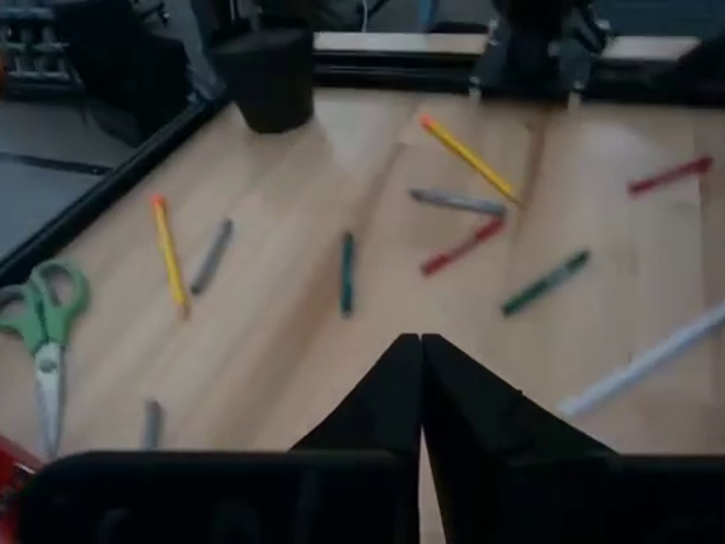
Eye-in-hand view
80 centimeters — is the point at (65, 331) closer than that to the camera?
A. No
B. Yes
B.

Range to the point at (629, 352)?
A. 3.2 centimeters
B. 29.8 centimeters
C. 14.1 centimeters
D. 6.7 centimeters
B.

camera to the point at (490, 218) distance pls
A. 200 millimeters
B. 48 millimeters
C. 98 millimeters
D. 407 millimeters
D.

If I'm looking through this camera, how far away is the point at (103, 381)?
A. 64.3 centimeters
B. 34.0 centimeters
B.

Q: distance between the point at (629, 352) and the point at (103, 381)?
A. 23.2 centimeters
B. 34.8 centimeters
B.

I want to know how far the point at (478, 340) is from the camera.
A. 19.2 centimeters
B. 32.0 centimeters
B.

